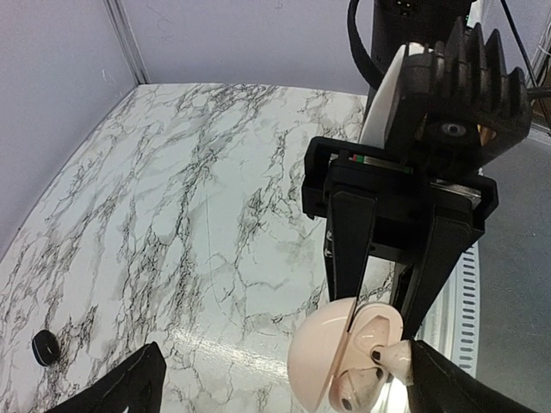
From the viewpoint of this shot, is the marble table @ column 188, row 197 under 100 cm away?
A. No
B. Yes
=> B. Yes
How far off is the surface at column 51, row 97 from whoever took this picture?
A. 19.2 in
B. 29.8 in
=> A. 19.2 in
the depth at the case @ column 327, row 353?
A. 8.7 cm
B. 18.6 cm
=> A. 8.7 cm
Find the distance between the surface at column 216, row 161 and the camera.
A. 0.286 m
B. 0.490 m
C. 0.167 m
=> B. 0.490 m
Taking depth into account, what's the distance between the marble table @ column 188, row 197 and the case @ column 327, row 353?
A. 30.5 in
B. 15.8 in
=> B. 15.8 in
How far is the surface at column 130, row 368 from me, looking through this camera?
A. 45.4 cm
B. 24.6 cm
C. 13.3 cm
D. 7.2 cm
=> D. 7.2 cm
